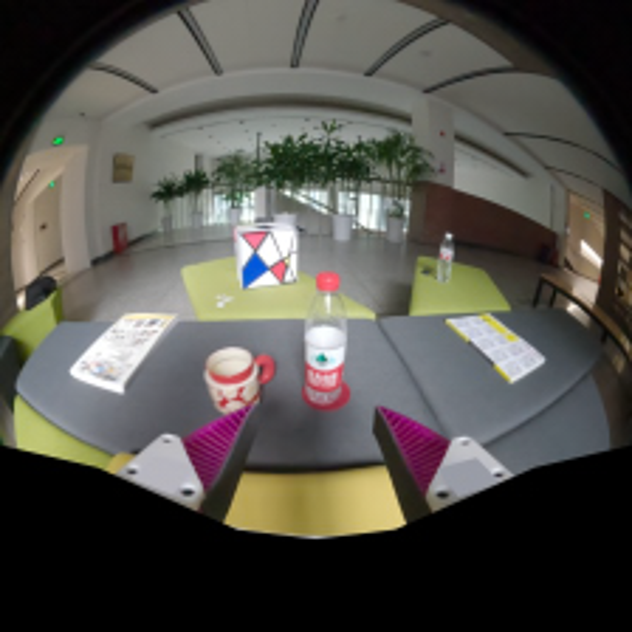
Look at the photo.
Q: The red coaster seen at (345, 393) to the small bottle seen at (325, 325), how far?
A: ~16.8 centimetres
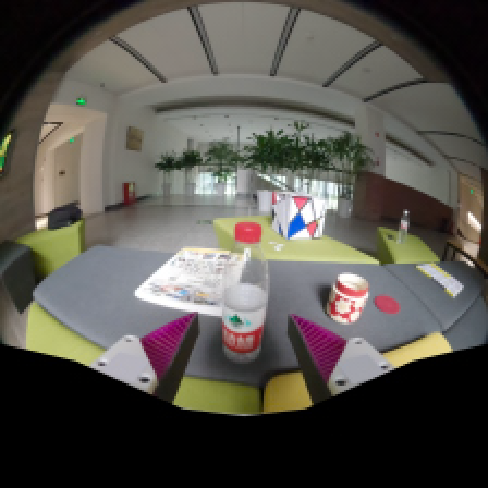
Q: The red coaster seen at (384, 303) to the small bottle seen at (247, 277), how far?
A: ~45.1 centimetres
